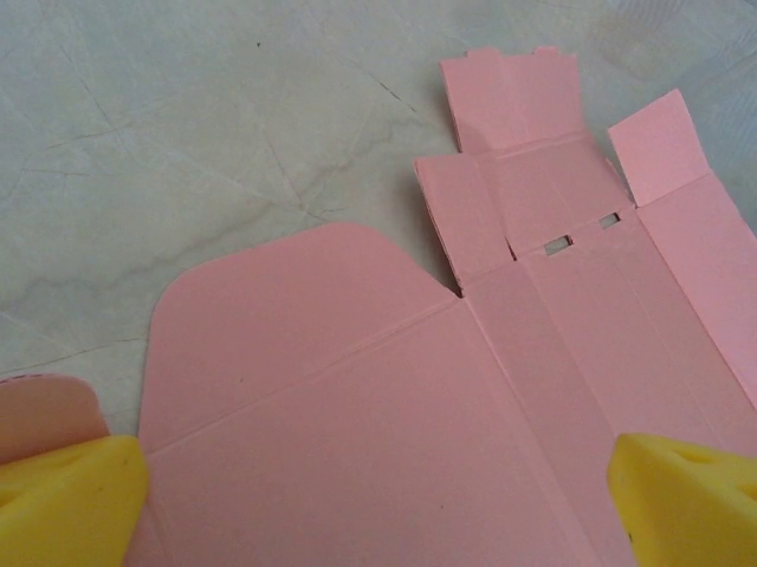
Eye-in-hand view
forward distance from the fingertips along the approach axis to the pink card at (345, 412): 30 millimetres
